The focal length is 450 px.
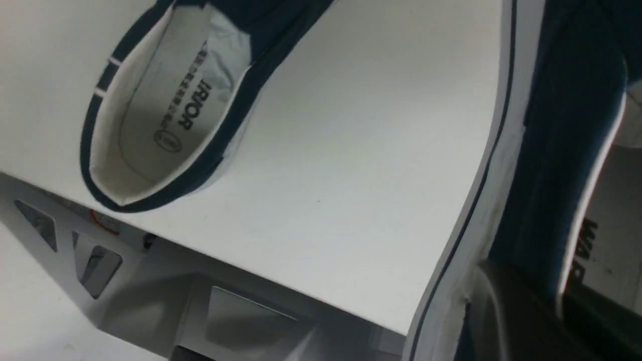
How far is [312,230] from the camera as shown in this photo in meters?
0.303

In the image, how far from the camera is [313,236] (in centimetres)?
30.4

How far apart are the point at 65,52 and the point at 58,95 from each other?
0.028 m

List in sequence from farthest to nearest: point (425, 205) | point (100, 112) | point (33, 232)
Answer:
point (33, 232) > point (425, 205) > point (100, 112)

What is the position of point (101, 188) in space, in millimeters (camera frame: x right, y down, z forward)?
(-114, 2, 237)

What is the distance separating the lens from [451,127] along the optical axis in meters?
0.281

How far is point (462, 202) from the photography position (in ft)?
0.957

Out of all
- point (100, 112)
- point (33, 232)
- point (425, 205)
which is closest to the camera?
point (100, 112)

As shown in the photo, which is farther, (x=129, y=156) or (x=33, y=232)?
(x=33, y=232)

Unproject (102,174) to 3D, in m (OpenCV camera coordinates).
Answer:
(-0.117, -0.005, 0.244)

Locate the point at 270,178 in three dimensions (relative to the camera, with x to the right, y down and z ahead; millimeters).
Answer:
(-33, -4, 297)

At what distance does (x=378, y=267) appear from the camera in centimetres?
30.6

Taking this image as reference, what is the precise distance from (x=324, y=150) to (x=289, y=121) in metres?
0.029

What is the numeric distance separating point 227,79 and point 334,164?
8.4 centimetres

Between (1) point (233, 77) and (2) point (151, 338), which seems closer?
(1) point (233, 77)

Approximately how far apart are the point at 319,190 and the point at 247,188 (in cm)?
4.8

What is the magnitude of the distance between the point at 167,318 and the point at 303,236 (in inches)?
9.56

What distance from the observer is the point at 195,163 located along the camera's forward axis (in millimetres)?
243

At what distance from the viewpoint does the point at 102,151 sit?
0.251m

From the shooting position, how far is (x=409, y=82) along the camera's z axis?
0.910 ft

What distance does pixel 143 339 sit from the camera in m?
0.451

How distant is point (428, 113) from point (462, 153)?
0.108 ft
